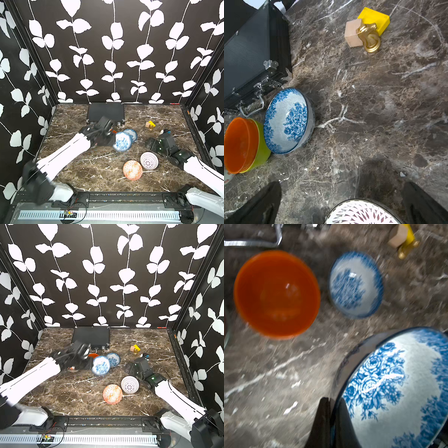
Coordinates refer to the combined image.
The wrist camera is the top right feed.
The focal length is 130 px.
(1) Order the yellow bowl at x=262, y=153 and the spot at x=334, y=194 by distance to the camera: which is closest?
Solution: The spot at x=334, y=194.
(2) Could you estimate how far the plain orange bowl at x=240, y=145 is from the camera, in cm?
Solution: 30.6 centimetres.
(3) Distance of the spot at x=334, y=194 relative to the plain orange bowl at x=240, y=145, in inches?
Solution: 9.8 inches.
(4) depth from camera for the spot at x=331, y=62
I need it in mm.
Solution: 280 millimetres.
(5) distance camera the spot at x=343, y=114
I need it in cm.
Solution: 23.9 centimetres.
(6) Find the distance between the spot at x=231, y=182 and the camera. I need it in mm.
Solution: 376 millimetres.
